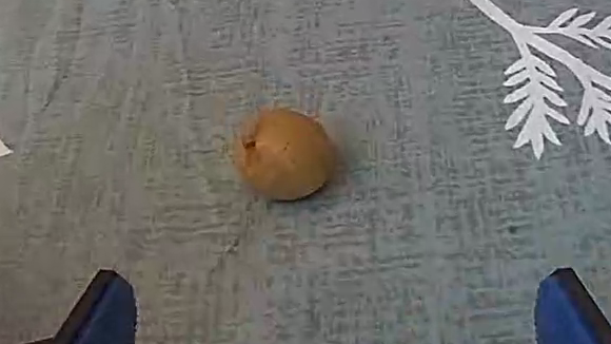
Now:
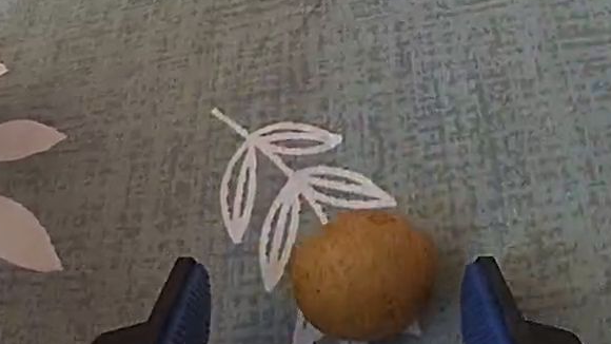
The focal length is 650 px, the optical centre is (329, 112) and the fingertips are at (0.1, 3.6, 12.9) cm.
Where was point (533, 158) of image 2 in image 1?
out of view
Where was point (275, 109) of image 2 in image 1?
out of view
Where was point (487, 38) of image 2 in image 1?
[396, 303]
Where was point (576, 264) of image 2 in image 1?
out of view
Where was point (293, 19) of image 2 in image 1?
[211, 256]
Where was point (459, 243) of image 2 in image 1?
out of view
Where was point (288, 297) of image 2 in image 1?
out of view
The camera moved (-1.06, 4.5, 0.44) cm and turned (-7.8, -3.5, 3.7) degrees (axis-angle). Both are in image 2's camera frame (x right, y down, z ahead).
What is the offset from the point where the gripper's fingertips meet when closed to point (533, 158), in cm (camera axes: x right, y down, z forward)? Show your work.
Match in image 1: out of view, so can't triangulate
Estimated depth ~ 14.2 cm
Right of the camera = (x - centre x) * depth / focal length = (533 - 329) * 14.2 / 650 = 4.5 cm
Down from the camera = (y - centre y) * depth / focal length = (158 - 112) * 14.2 / 650 = 1.0 cm
Offset = (right, down, depth) - fingertips = (4.5, 1.0, 14.2) - (0.1, 3.6, 12.9) = (4.4, -2.6, 1.3) cm
Is that point where the fingertips would close? no
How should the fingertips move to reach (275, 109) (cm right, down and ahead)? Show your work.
Match in image 1: out of view, so can't triangulate
Estimated depth ~ 16.8 cm
Right of the camera = (x - centre x) * depth / focal length = (275 - 329) * 16.8 / 650 = -1.4 cm
Down from the camera = (y - centre y) * depth / focal length = (109 - 112) * 16.8 / 650 = -0.1 cm
Offset = (right, down, depth) - fingertips = (-1.4, -0.1, 16.8) - (0.1, 3.6, 12.9) = (-1.5, -3.7, 3.9) cm
Is that point where the fingertips would close? no
